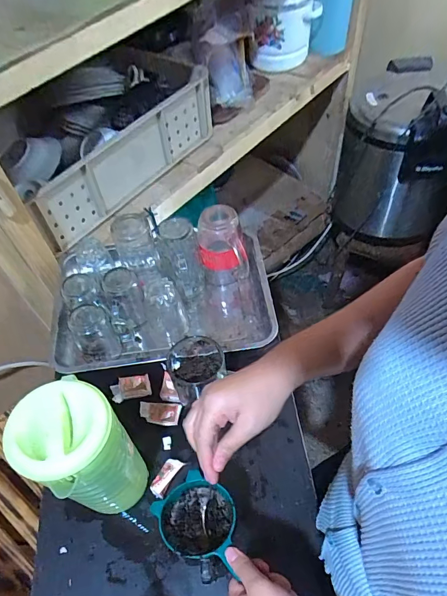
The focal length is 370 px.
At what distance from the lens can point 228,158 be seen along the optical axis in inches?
46.11

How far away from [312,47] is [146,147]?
66.5 cm

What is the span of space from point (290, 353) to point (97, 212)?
72.9cm

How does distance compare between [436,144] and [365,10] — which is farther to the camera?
[365,10]

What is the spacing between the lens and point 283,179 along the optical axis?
1.974 meters

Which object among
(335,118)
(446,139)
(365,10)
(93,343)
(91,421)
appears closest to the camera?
(91,421)

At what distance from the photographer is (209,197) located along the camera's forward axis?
1747 millimetres

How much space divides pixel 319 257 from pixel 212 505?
5.159ft

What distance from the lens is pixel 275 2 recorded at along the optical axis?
4.287ft

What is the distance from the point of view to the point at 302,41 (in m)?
1.335

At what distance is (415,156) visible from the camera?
1.107 m

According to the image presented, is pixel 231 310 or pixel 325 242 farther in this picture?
pixel 325 242

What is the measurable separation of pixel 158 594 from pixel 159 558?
44 mm

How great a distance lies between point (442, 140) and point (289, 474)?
961 millimetres

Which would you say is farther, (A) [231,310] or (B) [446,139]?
(B) [446,139]

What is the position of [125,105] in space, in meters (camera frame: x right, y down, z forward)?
(-0.259, -0.455, 1.174)

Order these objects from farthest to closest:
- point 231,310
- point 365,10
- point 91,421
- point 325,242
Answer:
point 325,242
point 365,10
point 231,310
point 91,421

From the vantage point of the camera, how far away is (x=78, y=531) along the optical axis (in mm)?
445

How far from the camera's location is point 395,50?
1448mm

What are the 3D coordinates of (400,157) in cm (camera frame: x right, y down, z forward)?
(46.1, -32.0, 113.6)

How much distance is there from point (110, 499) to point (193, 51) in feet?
3.852

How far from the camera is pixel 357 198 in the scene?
4.367 ft

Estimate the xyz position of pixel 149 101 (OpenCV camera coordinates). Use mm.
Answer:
(-204, -479, 1216)
